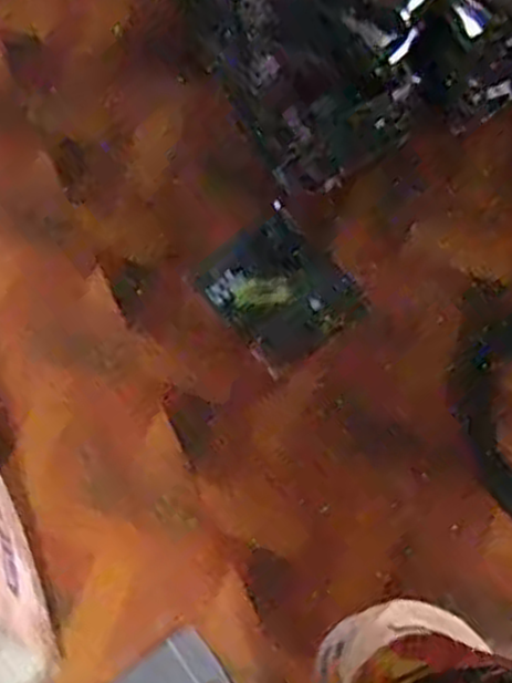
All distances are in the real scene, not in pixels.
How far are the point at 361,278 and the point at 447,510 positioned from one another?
1.470 feet

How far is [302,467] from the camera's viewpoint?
1469 mm

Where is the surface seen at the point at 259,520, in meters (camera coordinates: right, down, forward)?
(0.005, 0.301, 1.422)

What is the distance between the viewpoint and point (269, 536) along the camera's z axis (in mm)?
1413

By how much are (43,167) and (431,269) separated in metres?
0.722

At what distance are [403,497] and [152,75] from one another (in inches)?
38.72

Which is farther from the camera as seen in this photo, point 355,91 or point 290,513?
point 355,91

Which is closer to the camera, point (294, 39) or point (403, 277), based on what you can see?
point (403, 277)

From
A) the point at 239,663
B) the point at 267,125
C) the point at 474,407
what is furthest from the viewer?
the point at 267,125

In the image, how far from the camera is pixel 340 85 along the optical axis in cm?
165.2

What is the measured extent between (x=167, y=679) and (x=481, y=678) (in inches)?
29.30

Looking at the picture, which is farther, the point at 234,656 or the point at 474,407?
the point at 474,407

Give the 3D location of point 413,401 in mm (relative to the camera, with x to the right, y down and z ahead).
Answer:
(276, 109, 1536)

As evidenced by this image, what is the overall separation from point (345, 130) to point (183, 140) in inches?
12.01

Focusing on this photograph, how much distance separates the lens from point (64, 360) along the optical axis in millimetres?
1540

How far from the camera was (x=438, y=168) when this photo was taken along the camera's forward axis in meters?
1.706

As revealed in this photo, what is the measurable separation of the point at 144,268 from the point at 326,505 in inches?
20.76

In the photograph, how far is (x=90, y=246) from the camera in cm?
156.6

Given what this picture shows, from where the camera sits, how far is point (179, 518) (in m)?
1.399

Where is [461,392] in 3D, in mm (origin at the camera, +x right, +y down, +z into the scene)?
(356, 92, 1516)

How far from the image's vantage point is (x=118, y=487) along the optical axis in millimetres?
1403

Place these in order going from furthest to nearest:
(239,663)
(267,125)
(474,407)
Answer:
(267,125) > (474,407) > (239,663)

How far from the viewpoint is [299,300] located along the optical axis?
5.180 feet
